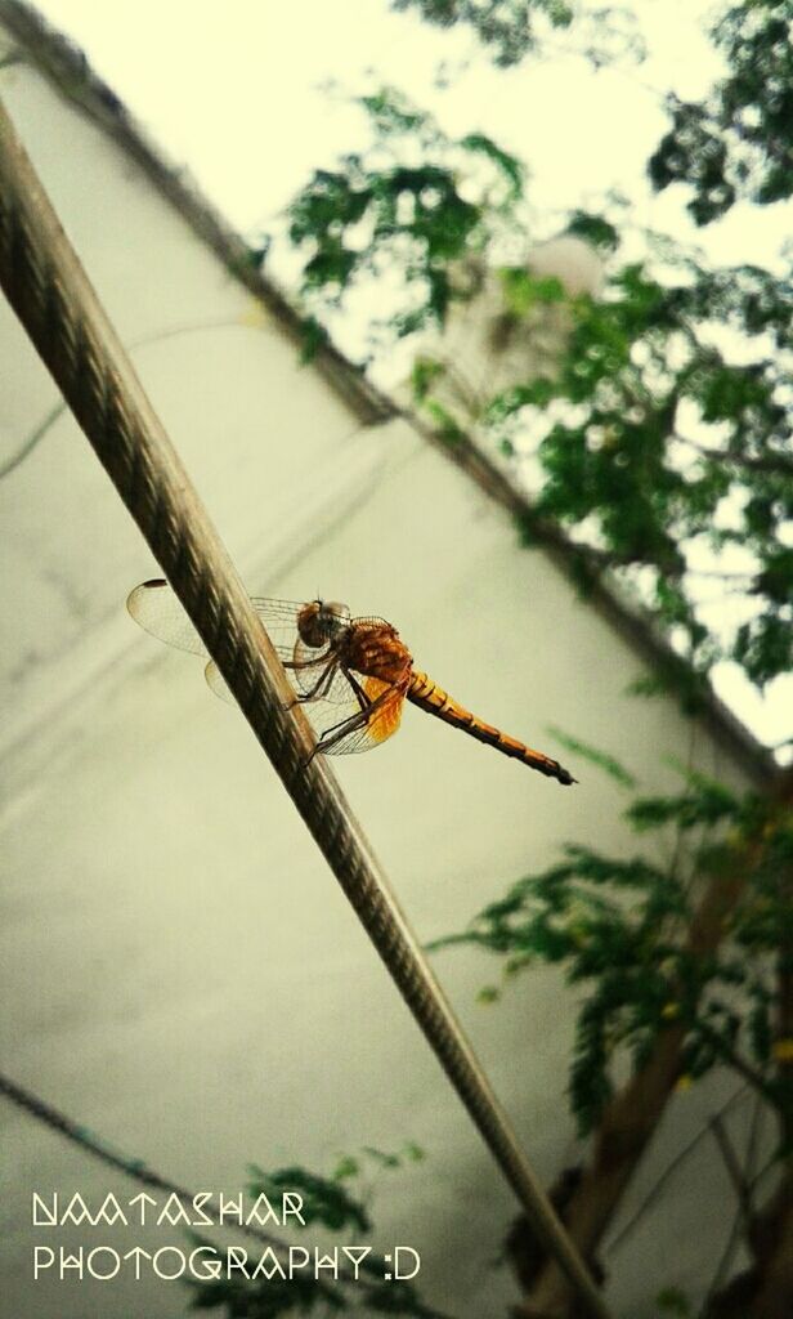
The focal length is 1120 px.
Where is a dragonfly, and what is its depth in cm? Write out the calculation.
Pixel: (336, 673)
Endpoints: (130, 594), (573, 779)
Span in pixels = √((573 − 130)² + (779 − 594)²) = 480 px
True span ≈ 5.8 cm
Depth = focal length × true span ÷ span in pixels = 1120 × 5.8 ÷ 480 = 13.5 cm
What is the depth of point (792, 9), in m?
0.191
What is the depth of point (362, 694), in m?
0.137
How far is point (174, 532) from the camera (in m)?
0.091
